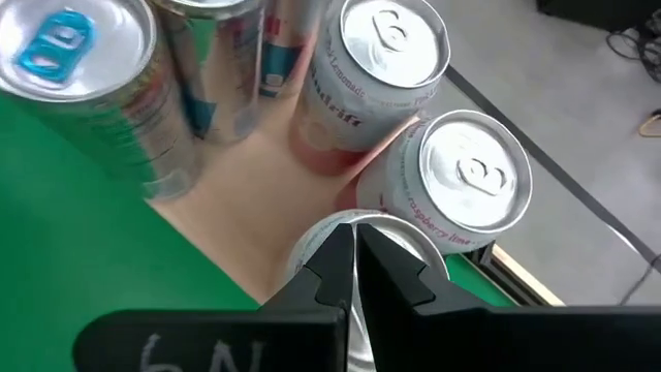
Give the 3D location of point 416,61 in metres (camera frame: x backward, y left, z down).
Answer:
(-0.153, -0.040, -0.056)

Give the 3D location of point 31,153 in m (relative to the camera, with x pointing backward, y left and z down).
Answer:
(-0.343, 0.308, -0.031)

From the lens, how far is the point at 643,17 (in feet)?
6.227

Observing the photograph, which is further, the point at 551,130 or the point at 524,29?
the point at 524,29

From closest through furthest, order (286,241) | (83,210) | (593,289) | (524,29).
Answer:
(286,241) → (83,210) → (593,289) → (524,29)

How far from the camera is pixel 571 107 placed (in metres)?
1.740

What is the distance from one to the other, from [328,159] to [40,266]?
12.24 inches

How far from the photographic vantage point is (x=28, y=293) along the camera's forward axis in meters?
0.313

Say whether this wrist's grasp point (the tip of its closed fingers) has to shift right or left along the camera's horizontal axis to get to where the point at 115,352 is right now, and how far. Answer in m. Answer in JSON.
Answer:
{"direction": "left", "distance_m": 0.032}

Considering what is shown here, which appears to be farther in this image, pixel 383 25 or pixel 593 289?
pixel 593 289

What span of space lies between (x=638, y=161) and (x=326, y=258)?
2.328 meters

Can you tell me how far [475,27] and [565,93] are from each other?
1.954 feet

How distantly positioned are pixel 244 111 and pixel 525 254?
1.522 meters

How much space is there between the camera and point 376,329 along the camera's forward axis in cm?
8.3

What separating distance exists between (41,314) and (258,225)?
251 mm

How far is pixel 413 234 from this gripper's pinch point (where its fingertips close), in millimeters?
33

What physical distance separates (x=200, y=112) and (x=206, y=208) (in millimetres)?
71

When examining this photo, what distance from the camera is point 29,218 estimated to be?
328 millimetres

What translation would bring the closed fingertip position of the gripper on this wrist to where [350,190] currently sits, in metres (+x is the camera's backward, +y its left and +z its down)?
(-0.135, -0.005, -0.014)

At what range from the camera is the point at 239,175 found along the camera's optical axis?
0.794 feet

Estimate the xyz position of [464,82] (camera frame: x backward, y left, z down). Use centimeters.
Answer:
(-161.3, -65.4, -49.1)

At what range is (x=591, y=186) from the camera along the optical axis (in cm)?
161.3

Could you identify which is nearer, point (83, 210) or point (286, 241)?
point (286, 241)

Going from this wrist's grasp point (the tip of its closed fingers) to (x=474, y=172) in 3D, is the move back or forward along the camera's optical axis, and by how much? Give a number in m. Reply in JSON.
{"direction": "forward", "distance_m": 0.033}

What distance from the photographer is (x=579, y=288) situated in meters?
1.415

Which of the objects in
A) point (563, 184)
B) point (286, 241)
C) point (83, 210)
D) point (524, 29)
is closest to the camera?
point (286, 241)

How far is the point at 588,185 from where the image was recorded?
1610 mm
